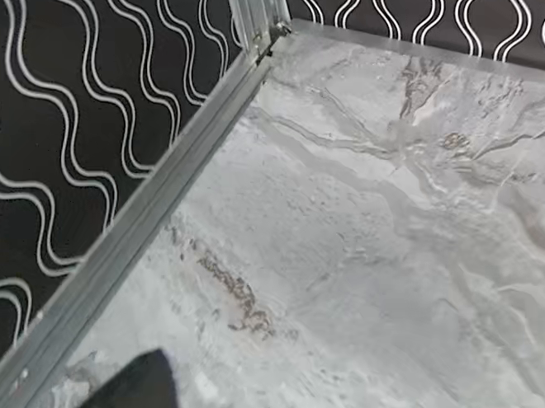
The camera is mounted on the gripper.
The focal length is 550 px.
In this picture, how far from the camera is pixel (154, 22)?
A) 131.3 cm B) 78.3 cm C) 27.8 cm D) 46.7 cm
D) 46.7 cm
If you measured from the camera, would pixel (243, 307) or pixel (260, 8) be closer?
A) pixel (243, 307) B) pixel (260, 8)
A) pixel (243, 307)
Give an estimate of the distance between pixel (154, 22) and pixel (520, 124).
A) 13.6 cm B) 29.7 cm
B) 29.7 cm
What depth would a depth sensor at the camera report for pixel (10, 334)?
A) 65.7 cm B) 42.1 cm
B) 42.1 cm
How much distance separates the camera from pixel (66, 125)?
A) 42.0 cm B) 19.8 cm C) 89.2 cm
A) 42.0 cm
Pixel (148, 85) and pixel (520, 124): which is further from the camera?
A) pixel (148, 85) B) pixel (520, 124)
A) pixel (148, 85)
